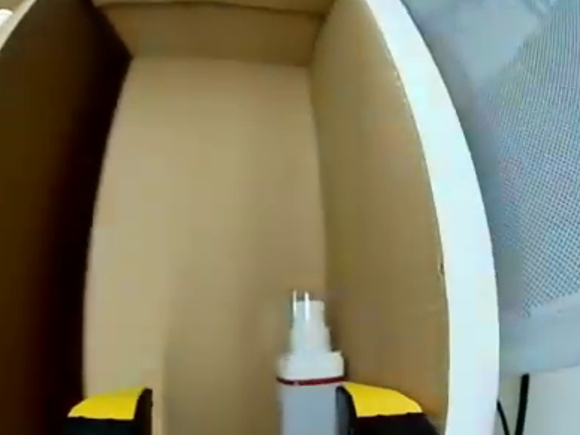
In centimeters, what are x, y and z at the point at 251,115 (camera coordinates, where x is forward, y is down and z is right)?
(18.8, -6.3, -2.2)

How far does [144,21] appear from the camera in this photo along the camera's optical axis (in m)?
0.157

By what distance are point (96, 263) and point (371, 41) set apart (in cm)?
16.9

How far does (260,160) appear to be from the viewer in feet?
0.585

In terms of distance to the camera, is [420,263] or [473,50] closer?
[420,263]

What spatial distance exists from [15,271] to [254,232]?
0.117 m

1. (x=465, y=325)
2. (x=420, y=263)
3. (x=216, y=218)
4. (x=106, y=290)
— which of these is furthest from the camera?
(x=465, y=325)

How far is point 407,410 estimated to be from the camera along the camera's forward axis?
0.083 meters

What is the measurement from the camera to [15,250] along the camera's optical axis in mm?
90

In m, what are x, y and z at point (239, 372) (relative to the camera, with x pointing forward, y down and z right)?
(0.137, 0.074, -0.023)

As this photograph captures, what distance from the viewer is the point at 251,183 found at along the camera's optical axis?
0.172 m

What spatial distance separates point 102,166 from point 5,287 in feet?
0.295

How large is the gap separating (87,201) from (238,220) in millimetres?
83

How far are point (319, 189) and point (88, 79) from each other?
0.153 meters

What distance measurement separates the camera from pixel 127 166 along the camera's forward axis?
0.156 meters

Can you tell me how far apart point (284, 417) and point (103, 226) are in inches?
5.00

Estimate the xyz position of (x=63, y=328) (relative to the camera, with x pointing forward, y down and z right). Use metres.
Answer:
(0.116, 0.052, -0.108)

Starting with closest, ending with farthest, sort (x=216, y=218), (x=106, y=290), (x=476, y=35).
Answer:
(x=106, y=290) < (x=216, y=218) < (x=476, y=35)

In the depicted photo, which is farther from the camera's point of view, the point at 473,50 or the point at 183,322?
the point at 473,50

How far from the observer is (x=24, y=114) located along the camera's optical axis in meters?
0.093

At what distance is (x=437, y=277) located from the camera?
8.9cm

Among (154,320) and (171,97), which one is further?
(171,97)

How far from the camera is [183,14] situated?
0.159 meters
